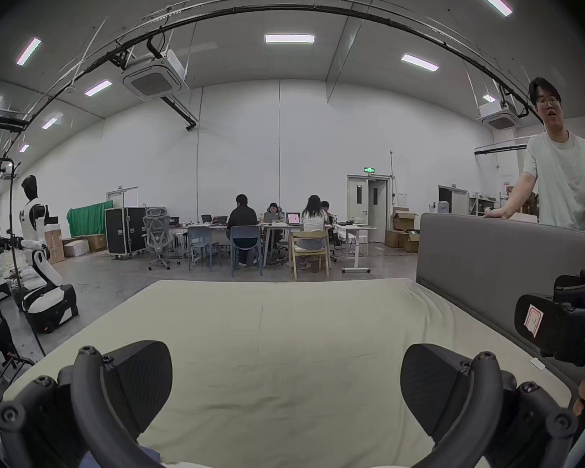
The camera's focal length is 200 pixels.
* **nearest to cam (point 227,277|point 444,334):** point 444,334
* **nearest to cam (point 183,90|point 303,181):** point 183,90
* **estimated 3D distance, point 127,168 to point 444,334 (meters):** 8.63
